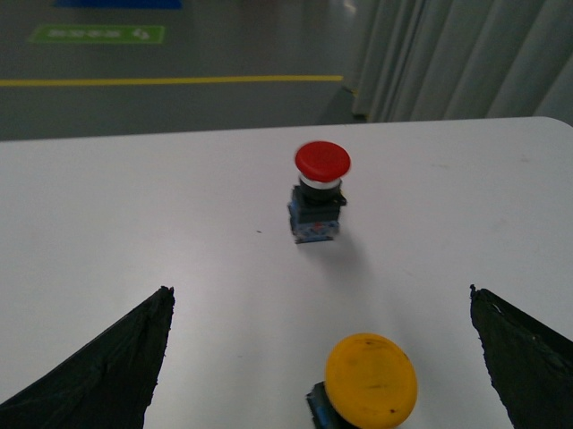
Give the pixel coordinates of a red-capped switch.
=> (320, 192)
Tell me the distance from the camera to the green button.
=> This image doesn't seem to have a green button in it.
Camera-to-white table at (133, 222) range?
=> 28.6cm
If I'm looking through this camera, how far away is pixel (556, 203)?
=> 33.5cm
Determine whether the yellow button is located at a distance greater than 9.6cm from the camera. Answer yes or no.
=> yes
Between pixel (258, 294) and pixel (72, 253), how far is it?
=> 14.3cm
